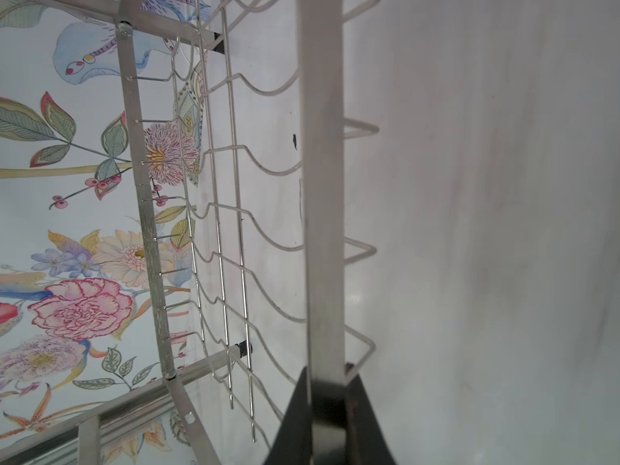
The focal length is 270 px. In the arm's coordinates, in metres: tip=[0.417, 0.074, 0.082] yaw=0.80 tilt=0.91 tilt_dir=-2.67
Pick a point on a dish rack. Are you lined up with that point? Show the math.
Dish rack: pixel (329, 428)
Going straight down, the gripper lands at: (427, 312)
Gap right in the picture ≈ 0.020 m (measured in the arm's xy plane; from this camera angle, the point appears left of the landing spot)
Gap up in the picture ≈ 0.008 m (measured in the arm's xy plane; from this camera angle, the point appears below the landing spot)
Picture right, in the arm's axes = (cos(yaw), sin(yaw)) = (cos(0.80), sin(0.80)) = (0.697, 0.717)
Picture up, in the arm's axes = (-sin(yaw), cos(yaw)) = (-0.717, 0.697)
Move = gap right × picture right + gap up × picture up = 0.020 × (0.697, 0.717) + 0.008 × (-0.717, 0.697) = (0.008, 0.020) m
New position = tip + move = (0.417, 0.074) + (0.008, 0.020) = (0.425, 0.094) m
Length of the move = √(0.008² + 0.020²) = 0.022 m
Lined up (within 0.02 m)? 0.022 ≥ 0.02, so no
